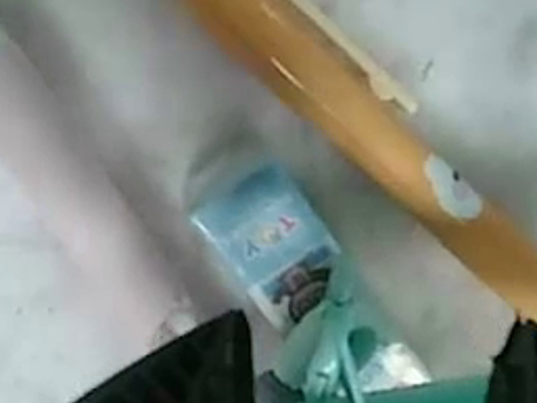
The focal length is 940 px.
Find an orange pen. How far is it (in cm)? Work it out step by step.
Pixel: (345, 117)
Edge pixels: (337, 146), (395, 81)
Apparent size = √((395 - 337)² + (146 - 81)²) = 87 px
Actual size ≈ 1.5 cm
Distance from the camera = focal length × actual size / apparent size = 940 × 1.5 / 87 = 16.2 cm
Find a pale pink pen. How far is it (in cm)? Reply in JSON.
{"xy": [38, 166], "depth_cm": 14.7}
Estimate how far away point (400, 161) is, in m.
0.161
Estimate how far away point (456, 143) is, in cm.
17.2
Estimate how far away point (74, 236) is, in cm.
15.5
